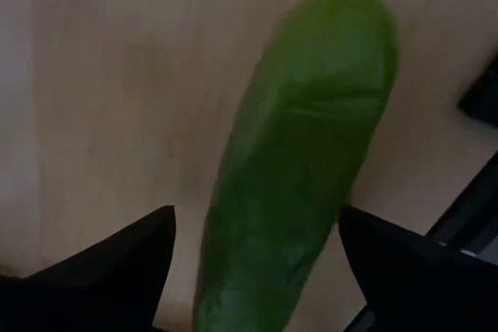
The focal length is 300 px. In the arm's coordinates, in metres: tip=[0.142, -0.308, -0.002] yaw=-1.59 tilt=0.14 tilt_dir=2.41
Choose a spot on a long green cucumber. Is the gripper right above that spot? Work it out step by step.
Long green cucumber: pixel (302, 166)
Where the gripper would land: (262, 220)
Gap right in the picture ~ 0.013 m
Gap up in the picture ~ 0.022 m
Picture right, in the arm's axes = (cos(yaw), sin(yaw)) = (cos(-1.59), sin(-1.59)) = (-0.019, -1.000)
Picture up, in the arm's axes = (-sin(yaw), cos(yaw)) = (1.000, -0.019)
Move = gap right * picture right + gap up * picture up = 0.013 * (-0.019, -1.000) + 0.022 * (1.000, -0.019) = (0.022, -0.013) m
Goal = tip + move = (0.142, -0.308) + (0.022, -0.013) = (0.164, -0.321) m
Length of the move = sqrt(0.022**2 + (-0.013)**2) = 0.026 m
Lined up (within 0.02 m)? 0.026 >= 0.02, so no
